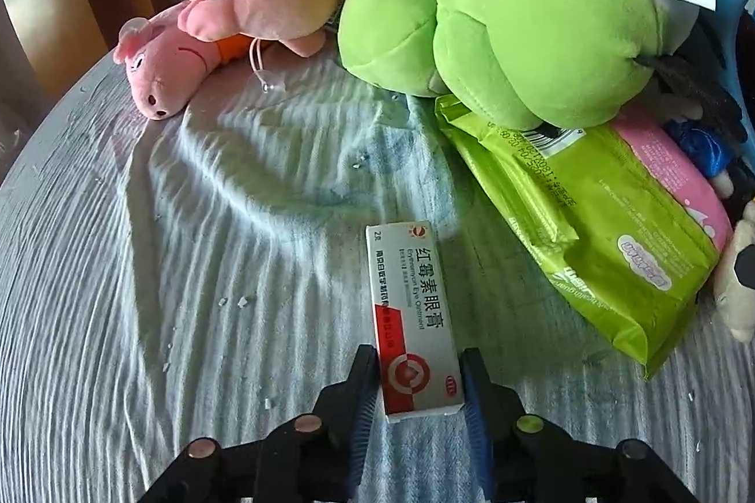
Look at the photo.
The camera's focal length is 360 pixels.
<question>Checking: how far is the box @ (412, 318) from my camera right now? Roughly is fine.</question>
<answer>about 0.11 m</answer>
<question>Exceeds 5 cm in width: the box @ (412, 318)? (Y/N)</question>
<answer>N</answer>
